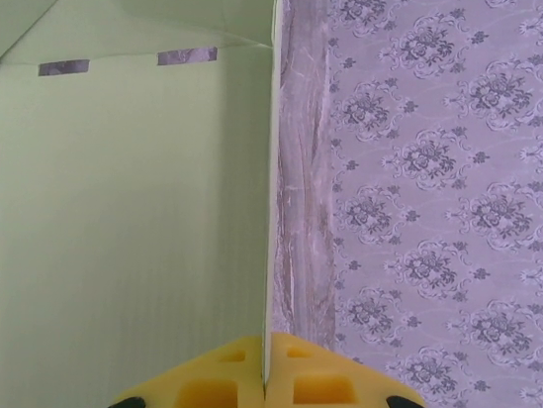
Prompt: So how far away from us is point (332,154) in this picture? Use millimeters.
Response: 459mm

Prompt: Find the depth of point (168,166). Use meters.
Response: 0.152m

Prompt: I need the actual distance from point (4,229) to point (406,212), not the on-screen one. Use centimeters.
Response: 37.1cm

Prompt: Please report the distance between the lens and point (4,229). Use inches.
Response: 6.0in

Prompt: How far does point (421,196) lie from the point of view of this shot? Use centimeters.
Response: 41.4cm

